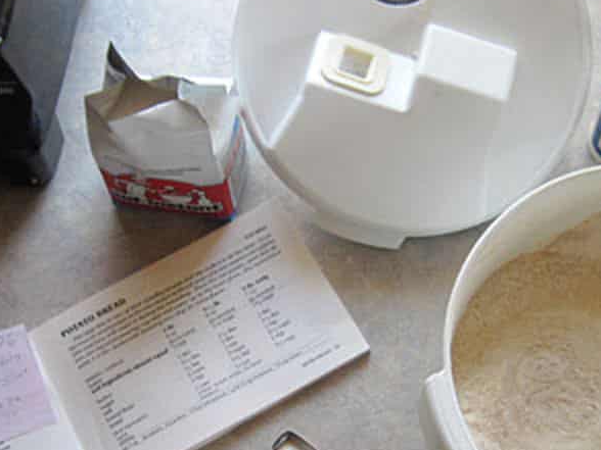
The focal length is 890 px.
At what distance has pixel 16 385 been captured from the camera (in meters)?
0.84

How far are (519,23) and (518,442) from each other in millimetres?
375

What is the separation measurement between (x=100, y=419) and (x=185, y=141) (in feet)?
0.87

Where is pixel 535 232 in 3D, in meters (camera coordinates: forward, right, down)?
(0.80, 0.21, 0.01)

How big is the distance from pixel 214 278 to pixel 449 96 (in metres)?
0.29

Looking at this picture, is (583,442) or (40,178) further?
(40,178)

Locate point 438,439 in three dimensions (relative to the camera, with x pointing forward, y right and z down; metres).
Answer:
(0.66, 0.10, 0.16)

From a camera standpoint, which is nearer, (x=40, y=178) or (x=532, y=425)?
(x=532, y=425)

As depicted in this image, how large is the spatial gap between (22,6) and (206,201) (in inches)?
9.2

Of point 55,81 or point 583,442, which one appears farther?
point 55,81

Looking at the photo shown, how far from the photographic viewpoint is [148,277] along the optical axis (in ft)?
2.90

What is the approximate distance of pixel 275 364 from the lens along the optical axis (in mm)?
831

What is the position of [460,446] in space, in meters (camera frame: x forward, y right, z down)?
(0.63, 0.12, 0.16)

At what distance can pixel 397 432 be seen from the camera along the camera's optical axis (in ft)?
2.63

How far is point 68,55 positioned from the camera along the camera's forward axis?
0.95m

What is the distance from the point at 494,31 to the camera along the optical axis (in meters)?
0.82

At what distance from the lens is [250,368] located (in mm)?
831

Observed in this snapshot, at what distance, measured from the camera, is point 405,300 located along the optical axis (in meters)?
0.87

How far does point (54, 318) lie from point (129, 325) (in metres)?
0.07

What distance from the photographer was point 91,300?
0.88 m

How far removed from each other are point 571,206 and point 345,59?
239mm
